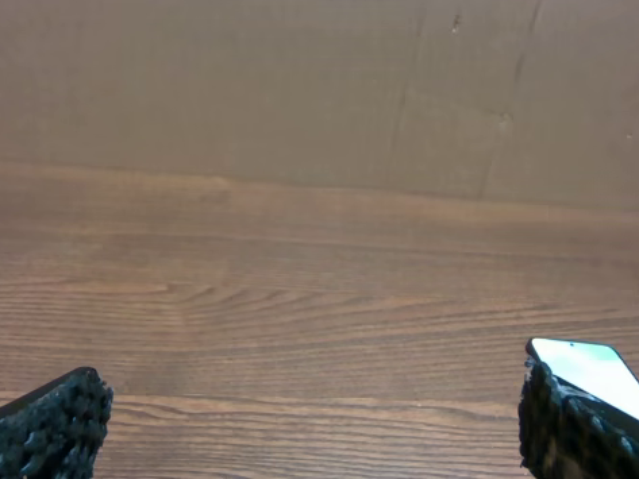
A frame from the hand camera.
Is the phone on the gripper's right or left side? right
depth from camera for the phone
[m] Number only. 0.353
